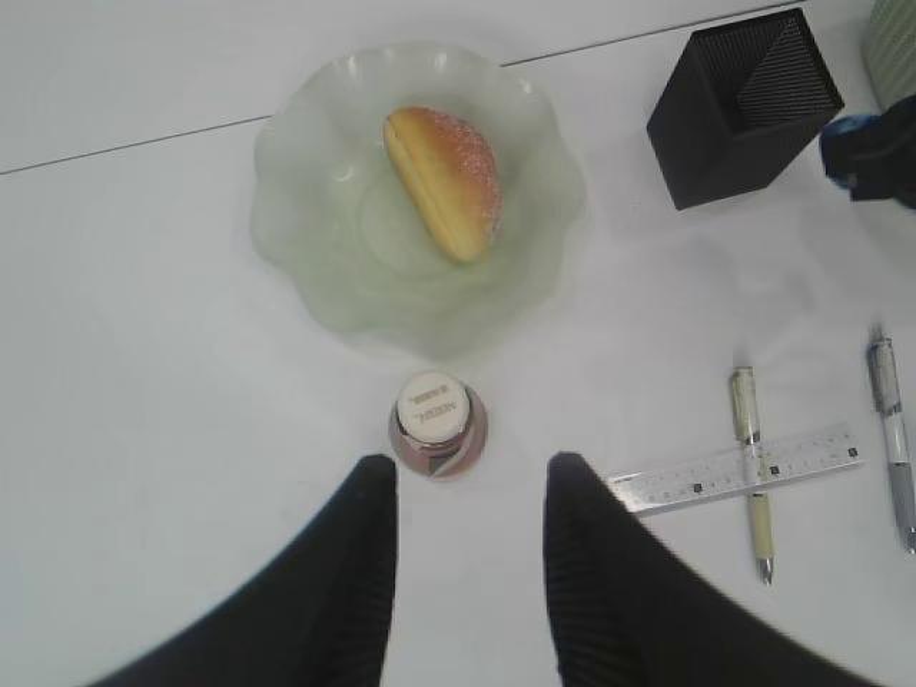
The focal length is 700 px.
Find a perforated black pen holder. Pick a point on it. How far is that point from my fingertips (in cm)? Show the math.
Where the fingertips would meet: pixel (473, 504), depth ≈ 12.0 cm
Perforated black pen holder: pixel (752, 92), depth ≈ 50.6 cm
Forward = object depth − fingertip depth = 50.6 − 12.0 = 38.6 cm
Right of the fingertips ≈ 20.6 cm
Down from the fingertips ≈ -19.4 cm
Straight-line distance = √(forward² + right² + down²) = √(38.6² + 20.6² + (-19.4)²) = 47.9 cm
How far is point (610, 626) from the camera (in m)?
0.077
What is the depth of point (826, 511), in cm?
46.1
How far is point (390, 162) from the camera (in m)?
0.519
